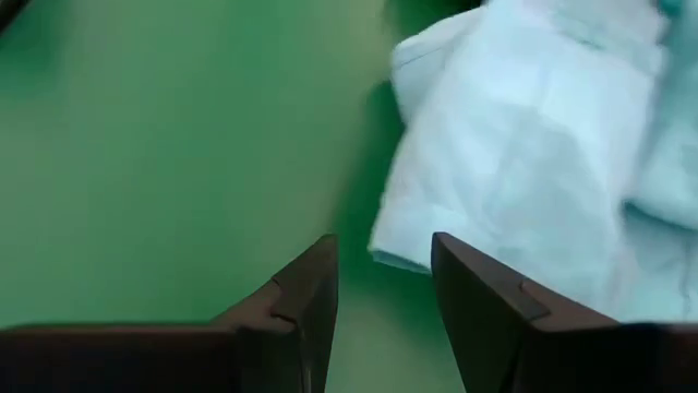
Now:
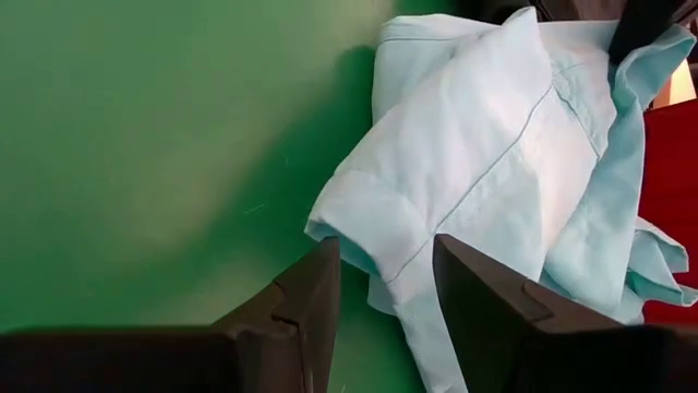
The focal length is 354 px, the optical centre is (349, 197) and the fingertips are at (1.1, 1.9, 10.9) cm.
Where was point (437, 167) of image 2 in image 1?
[460, 168]
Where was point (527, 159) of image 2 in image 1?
[553, 120]
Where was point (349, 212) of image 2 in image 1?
[393, 234]
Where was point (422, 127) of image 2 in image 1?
[431, 141]
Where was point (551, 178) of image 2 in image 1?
[591, 125]
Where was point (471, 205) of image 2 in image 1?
[508, 185]
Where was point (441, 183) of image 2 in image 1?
[469, 179]
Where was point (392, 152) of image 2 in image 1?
[415, 172]
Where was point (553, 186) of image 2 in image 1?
[597, 131]
